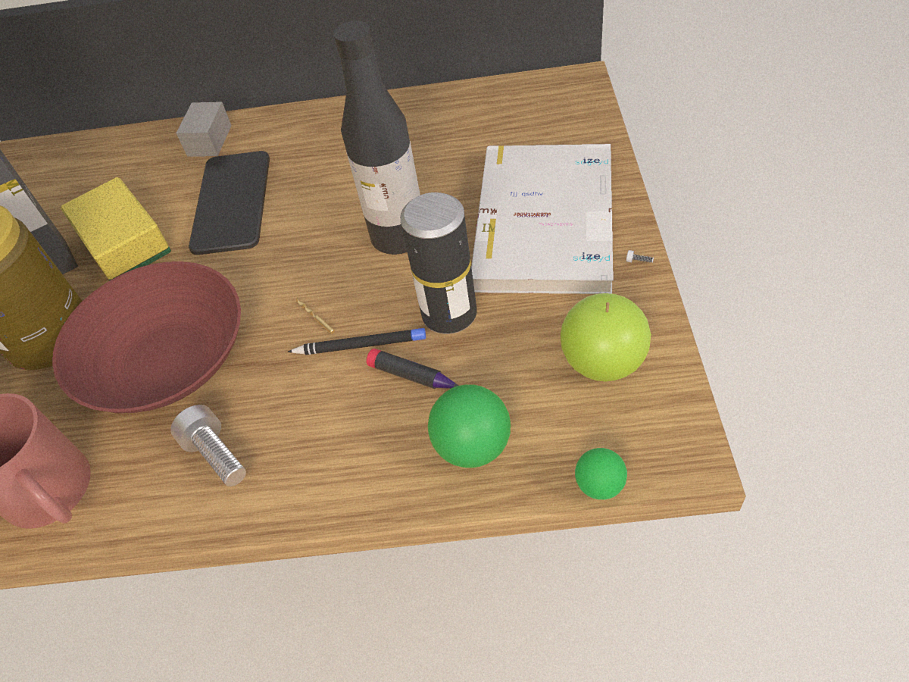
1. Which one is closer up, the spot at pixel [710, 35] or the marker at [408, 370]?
The marker at [408, 370].
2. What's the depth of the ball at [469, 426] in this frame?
58.7 centimeters.
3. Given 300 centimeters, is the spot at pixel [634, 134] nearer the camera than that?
Yes.
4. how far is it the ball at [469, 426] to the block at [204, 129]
53.8 centimeters.
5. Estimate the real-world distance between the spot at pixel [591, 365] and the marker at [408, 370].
16.1 centimeters.
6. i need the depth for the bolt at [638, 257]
74.5 centimeters.
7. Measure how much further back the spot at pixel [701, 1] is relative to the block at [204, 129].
145.3 centimeters.
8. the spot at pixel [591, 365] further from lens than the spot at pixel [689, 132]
No.
